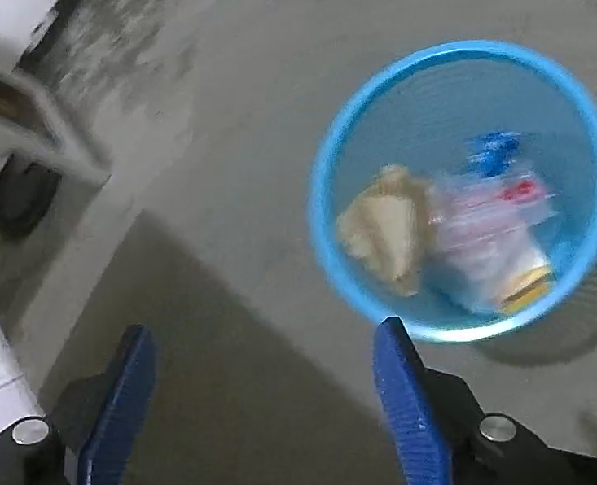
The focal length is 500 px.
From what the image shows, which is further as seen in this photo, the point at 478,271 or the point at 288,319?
the point at 288,319

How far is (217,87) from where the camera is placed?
88.1cm

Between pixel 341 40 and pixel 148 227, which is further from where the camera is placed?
pixel 148 227

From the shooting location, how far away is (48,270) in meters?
1.04

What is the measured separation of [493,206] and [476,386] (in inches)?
7.99

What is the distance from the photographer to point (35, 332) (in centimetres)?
101.3

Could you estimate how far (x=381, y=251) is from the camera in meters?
0.43

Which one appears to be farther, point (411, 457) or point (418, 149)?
point (418, 149)

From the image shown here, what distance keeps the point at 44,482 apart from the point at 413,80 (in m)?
0.44

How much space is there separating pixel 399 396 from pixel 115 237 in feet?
3.00

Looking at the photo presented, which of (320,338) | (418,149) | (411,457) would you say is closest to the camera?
(411,457)

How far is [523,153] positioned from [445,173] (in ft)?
0.30

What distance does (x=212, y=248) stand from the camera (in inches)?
31.03

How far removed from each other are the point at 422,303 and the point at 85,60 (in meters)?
1.17

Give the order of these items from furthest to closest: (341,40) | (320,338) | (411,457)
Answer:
(341,40) → (320,338) → (411,457)

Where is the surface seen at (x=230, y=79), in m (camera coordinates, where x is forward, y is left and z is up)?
(0.869, 0.120, 0.295)

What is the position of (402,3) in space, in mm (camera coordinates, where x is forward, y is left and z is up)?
(708, -168, 368)

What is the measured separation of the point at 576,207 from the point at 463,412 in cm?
43.9

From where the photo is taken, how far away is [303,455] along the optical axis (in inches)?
24.39

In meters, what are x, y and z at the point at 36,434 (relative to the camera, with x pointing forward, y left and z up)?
(0.072, 0.044, -0.033)

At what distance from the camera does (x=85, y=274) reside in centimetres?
95.5

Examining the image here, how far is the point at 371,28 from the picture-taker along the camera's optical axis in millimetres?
729

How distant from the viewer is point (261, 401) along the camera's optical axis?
672 mm
